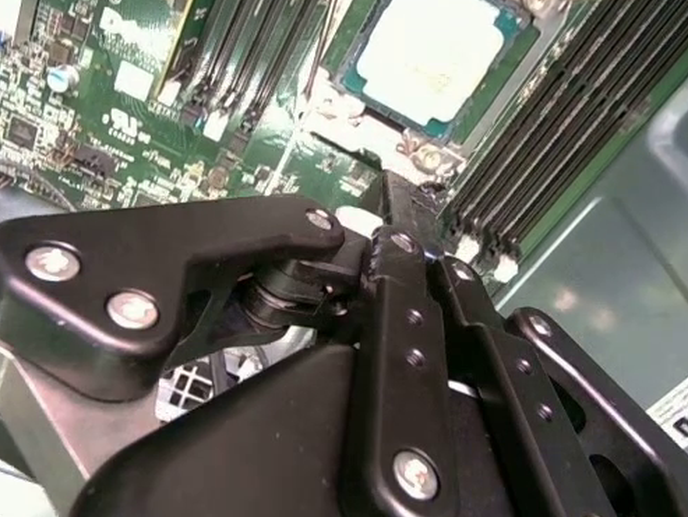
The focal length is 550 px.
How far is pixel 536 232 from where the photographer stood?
0.243 meters

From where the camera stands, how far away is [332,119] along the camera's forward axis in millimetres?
213

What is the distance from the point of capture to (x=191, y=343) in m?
0.097

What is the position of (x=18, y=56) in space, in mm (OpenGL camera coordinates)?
(-128, 80, -216)

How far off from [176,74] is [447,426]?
0.172 meters

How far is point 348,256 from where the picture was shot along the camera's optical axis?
11.8cm

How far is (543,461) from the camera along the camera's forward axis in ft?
0.244

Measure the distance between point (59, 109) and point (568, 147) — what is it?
209 millimetres

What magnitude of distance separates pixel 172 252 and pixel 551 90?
17.5 cm

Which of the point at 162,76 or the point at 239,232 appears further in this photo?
the point at 162,76

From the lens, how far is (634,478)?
3.74 inches

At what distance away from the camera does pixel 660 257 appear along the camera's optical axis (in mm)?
181

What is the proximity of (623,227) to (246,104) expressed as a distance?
0.152m

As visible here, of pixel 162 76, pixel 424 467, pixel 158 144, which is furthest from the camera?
pixel 158 144

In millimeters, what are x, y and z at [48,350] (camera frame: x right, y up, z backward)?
(-35, -11, -65)

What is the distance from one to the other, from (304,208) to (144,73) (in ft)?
0.459

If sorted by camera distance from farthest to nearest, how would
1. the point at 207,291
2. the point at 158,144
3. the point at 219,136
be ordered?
the point at 158,144 → the point at 219,136 → the point at 207,291

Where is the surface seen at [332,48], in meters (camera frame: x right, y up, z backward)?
(-0.004, 0.079, -0.205)

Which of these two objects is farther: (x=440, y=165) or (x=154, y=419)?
(x=440, y=165)

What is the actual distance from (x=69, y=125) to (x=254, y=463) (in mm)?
215

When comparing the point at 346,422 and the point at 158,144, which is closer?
the point at 346,422

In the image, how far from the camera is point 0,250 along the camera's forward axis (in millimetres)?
66

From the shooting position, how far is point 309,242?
0.349ft
